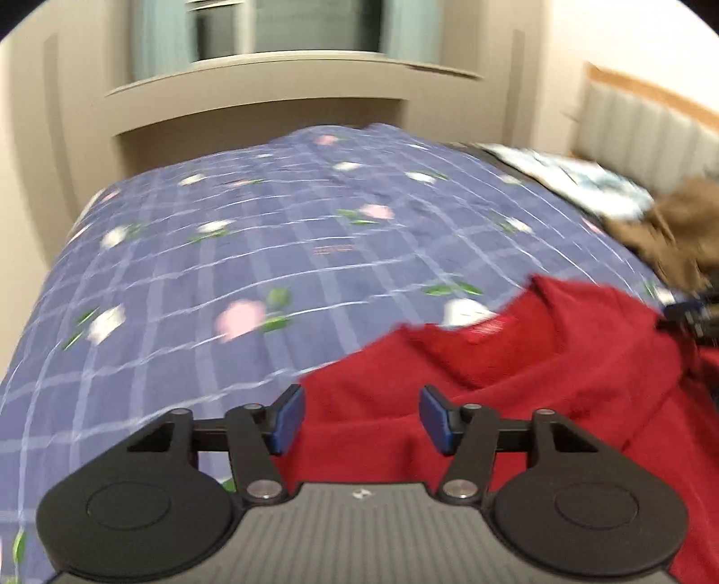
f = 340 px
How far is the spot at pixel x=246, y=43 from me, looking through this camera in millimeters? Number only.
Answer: 1424
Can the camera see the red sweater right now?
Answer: Yes
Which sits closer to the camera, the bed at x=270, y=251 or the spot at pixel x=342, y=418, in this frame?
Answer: spot at pixel x=342, y=418
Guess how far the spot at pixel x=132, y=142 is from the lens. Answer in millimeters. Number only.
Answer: 1098
